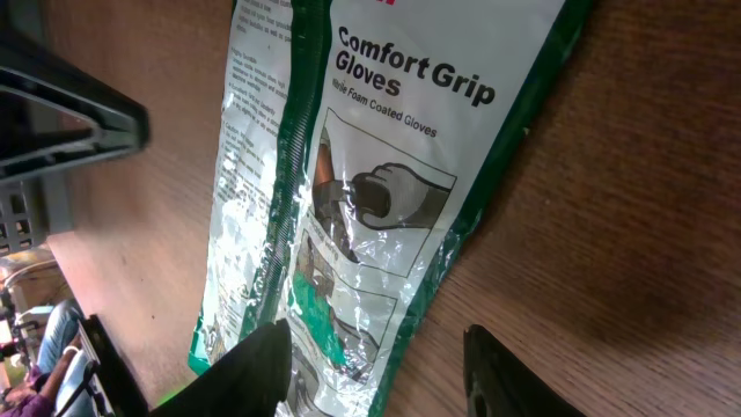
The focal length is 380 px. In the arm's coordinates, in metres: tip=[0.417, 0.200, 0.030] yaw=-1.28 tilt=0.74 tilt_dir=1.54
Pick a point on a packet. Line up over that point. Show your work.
Packet: at (384, 92)
Spot straight below the gripper: (444, 295)
Gap right in the image ~ -0.014 m
Gap up in the image ~ 0.063 m
Image right, in the arm's axes = (cos(yaw), sin(yaw)) = (cos(-1.28), sin(-1.28)) = (0.287, -0.958)
Image up, in the arm's axes = (-sin(yaw), cos(yaw)) = (0.958, 0.287)
Move = gap right * image right + gap up * image up = -0.014 * (0.287, -0.958) + 0.063 * (0.958, 0.287) = (0.056, 0.031) m
New position = tip + move = (0.417, 0.200) + (0.056, 0.031) = (0.473, 0.231) m
Length of the move = sqrt(0.056**2 + 0.031**2) = 0.064 m
Lined up before moving (within 0.02 m)? 0.064 >= 0.02, so no
